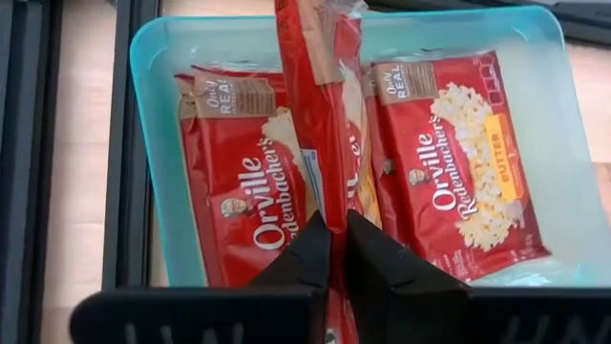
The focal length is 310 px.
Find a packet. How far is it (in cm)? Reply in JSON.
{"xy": [442, 95], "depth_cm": 20.8}
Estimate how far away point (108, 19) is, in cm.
18.9
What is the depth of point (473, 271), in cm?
20.3
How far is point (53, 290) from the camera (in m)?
0.169
